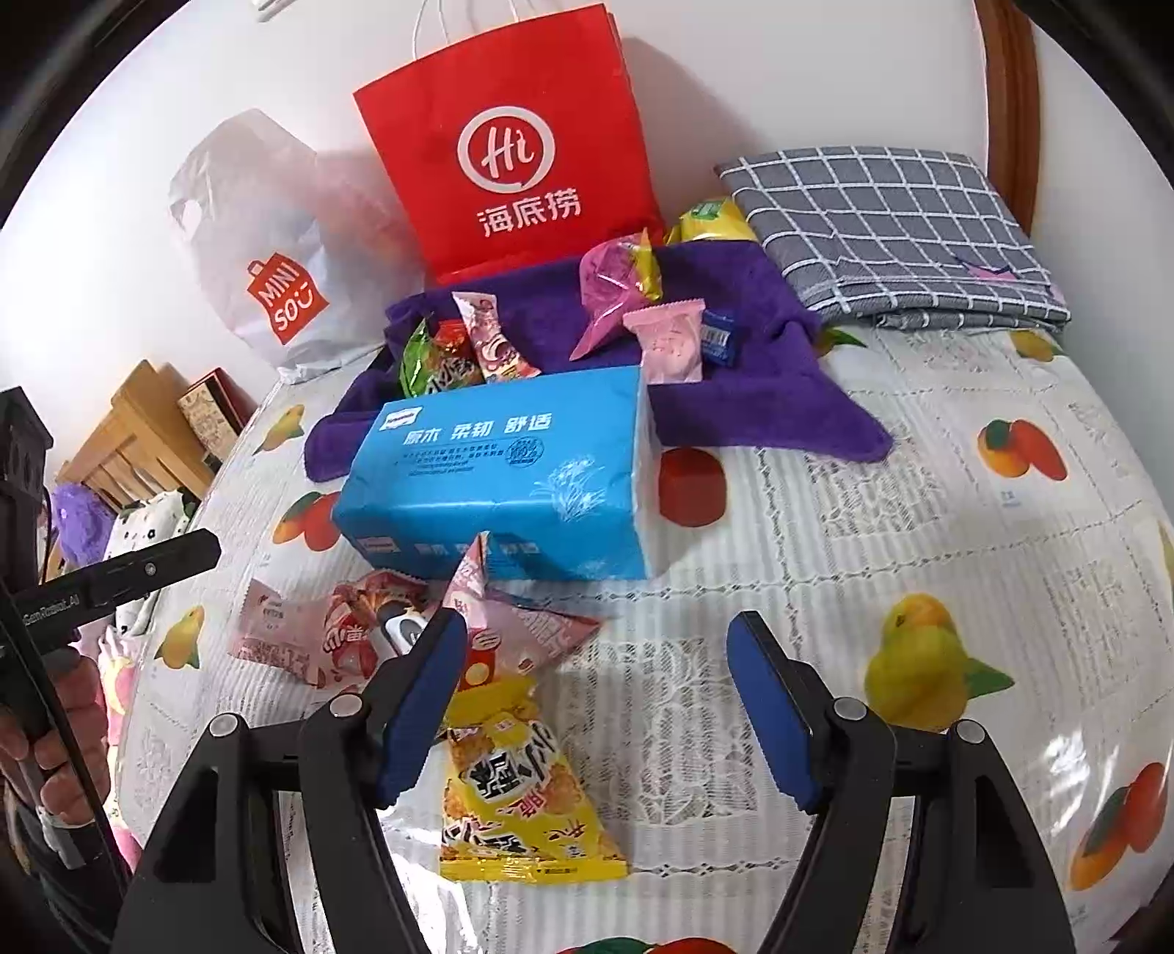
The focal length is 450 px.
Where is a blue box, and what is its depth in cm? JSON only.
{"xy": [548, 461], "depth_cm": 18.2}
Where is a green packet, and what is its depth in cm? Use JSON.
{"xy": [438, 362], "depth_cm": 29.3}
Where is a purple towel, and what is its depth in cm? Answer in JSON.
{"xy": [776, 398], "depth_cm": 21.6}
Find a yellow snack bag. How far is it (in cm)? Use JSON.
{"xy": [519, 816], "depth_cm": 11.7}
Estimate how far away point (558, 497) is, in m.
0.172
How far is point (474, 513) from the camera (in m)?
0.182
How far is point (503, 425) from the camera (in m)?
0.201
